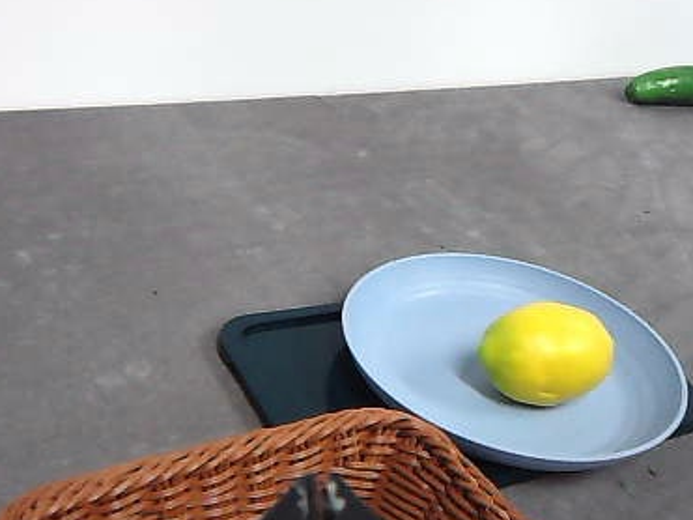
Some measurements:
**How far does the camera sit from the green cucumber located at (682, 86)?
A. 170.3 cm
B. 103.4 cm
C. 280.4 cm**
B

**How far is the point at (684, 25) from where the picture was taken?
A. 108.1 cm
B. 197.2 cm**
A

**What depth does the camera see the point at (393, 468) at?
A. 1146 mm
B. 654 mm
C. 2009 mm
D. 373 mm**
D

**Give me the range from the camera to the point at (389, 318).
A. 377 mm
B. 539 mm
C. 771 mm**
B

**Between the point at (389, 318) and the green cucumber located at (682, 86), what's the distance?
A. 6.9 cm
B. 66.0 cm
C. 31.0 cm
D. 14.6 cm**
B

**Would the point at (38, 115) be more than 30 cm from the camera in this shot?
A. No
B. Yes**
B

